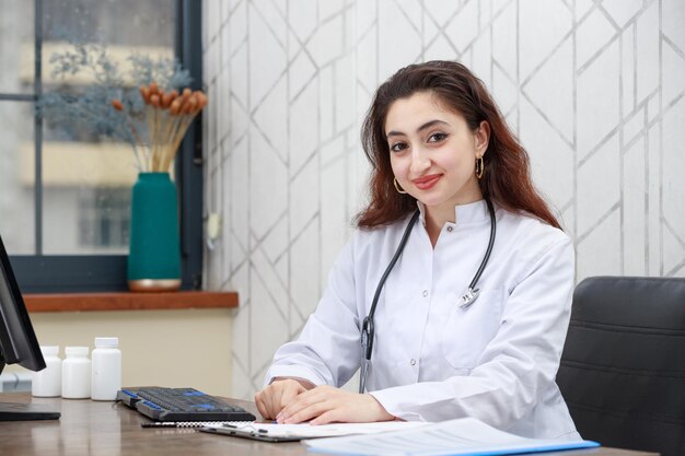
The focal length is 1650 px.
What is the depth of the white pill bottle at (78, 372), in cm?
262.5
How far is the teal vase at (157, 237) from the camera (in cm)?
385.1
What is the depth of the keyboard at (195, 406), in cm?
233.6
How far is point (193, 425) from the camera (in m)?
2.241
